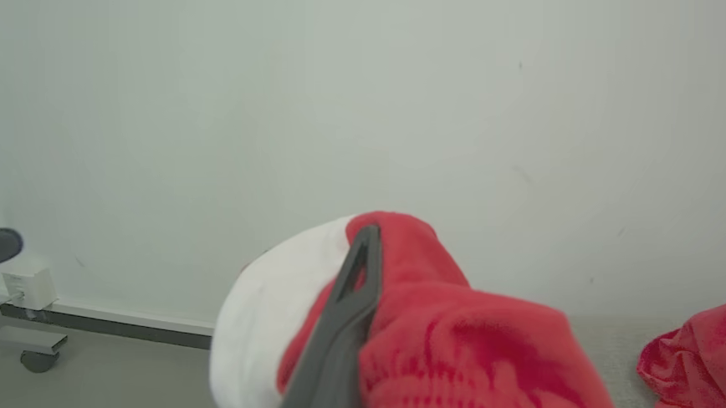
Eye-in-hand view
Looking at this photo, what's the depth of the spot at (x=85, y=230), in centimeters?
Approximately 87.2 centimeters.

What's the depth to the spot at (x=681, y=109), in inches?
The camera is 20.7 inches from the spot at (x=681, y=109).

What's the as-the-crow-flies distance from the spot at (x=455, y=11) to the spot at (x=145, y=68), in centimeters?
About 52.2 centimeters, straight-line.

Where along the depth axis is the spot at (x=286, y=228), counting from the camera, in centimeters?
Estimated at 75.1 centimeters.

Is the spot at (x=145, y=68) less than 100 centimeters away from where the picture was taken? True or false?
True.

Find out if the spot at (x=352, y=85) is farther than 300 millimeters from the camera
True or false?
True.

